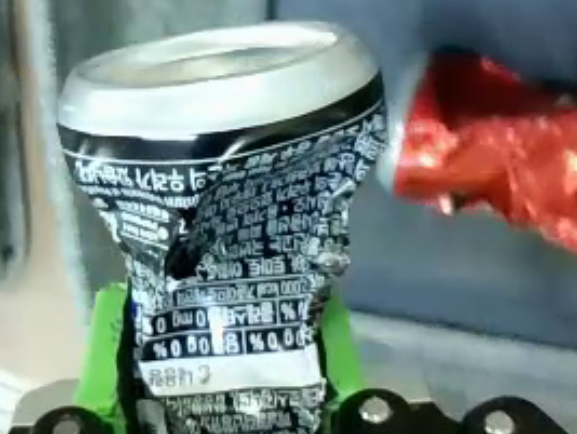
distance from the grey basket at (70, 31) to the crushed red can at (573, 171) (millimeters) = 166
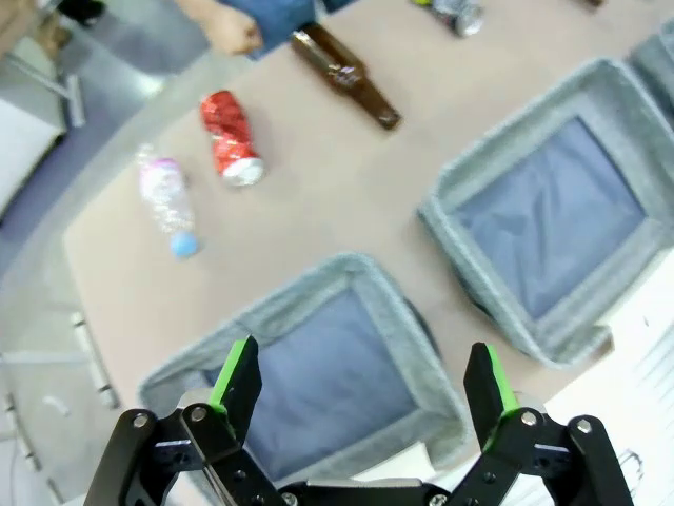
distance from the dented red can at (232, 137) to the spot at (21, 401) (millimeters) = 2459
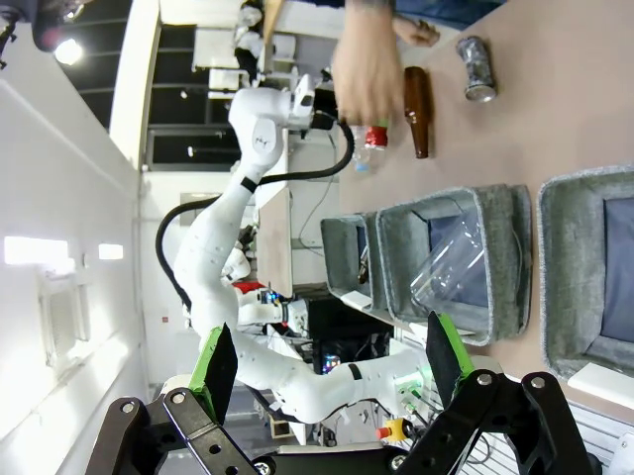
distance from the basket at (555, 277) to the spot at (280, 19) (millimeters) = 2912
